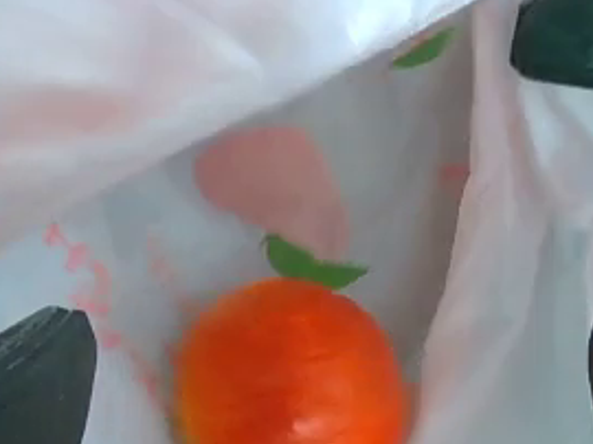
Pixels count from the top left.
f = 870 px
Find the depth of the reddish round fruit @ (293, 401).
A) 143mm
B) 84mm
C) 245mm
C

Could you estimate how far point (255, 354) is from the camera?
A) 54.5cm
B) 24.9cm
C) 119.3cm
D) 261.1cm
B

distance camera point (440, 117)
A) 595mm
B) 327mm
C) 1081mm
B

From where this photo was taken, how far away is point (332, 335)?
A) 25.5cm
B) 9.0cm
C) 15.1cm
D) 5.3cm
A

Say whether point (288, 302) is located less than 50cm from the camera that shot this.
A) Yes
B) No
A

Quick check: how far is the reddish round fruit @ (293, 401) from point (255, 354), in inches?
0.7in.

